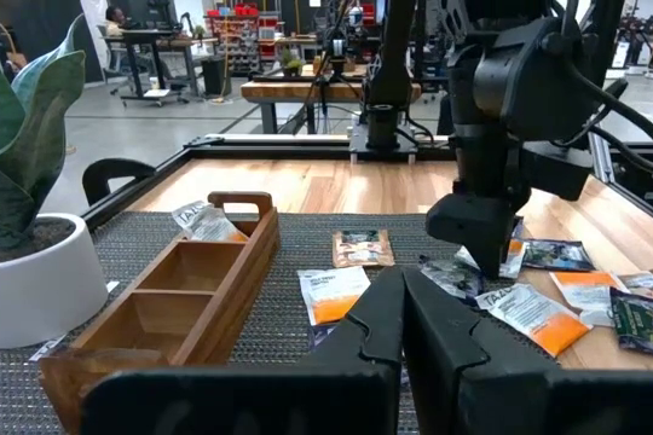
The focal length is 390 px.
Where should a text box go to avoid covering the white pot at (45, 294), right or left?
right
To blur out the part of the wooden tray at (171, 324) for privacy, which half of the image should I blur, right or left?
left
